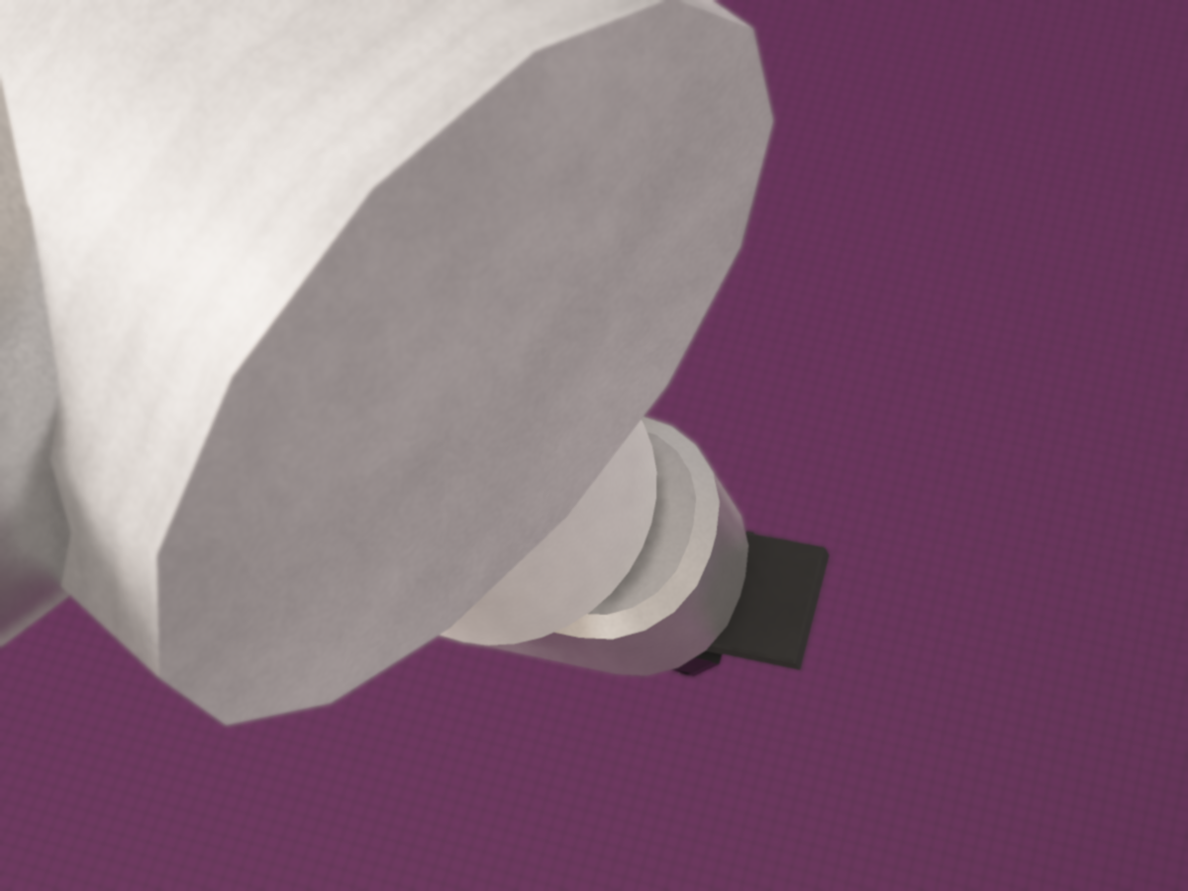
Q1. Does the point at (x=673, y=677) fall at a range of less than 77 in from the camera?
A: Yes B: No
A1. A

Q2. Which of the point at (x=847, y=349) and the point at (x=474, y=559) is at the greater distance from the camera?
A: the point at (x=474, y=559) B: the point at (x=847, y=349)
A2. B

Q3. Could you estimate how far the point at (x=550, y=529) is from the camera?
A: 12 in B: 27 in
A3. A

